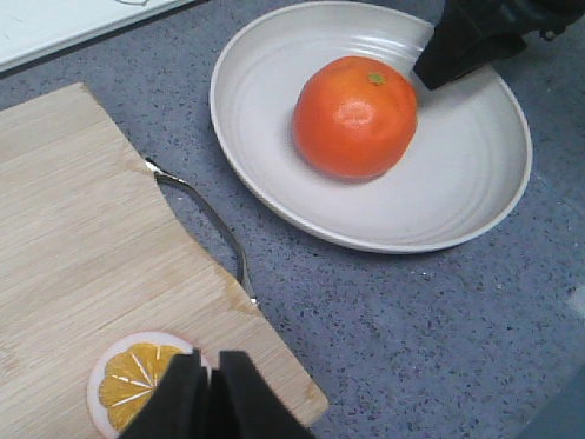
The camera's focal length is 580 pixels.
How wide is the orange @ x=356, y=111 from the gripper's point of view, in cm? About 6.8 centimeters across.
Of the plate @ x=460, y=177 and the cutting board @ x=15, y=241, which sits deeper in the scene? It would be the plate.
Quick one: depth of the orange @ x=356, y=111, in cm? Close to 31.7 centimeters.
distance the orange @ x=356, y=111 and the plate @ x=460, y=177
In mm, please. Somewhere around 100 millimeters.
